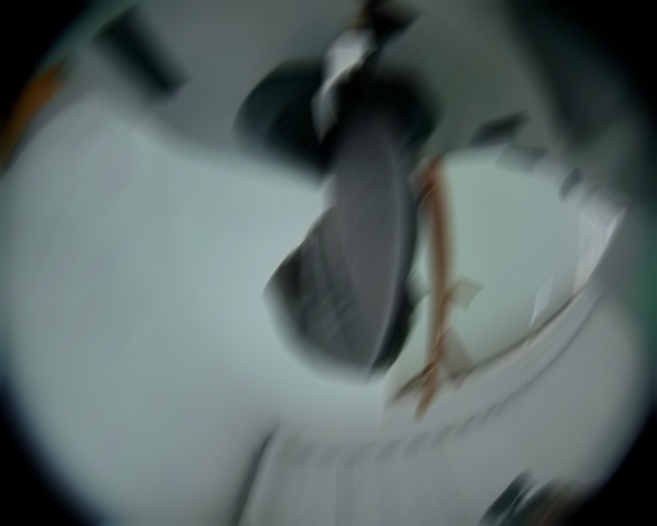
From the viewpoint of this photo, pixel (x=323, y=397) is 0.722m away.
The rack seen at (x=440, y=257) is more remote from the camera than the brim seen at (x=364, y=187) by 0.152m.
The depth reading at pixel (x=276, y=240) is 0.582m.
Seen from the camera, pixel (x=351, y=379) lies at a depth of 0.682m.
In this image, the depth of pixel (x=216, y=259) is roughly 0.614m.
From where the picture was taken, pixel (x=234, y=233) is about 0.589m away.
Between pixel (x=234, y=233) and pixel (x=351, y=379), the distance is 0.893m.
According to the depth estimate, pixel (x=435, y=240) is 0.224m from the camera.
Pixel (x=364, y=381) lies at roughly 0.681m from the camera.
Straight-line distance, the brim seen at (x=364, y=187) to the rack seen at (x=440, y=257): 0.230m.
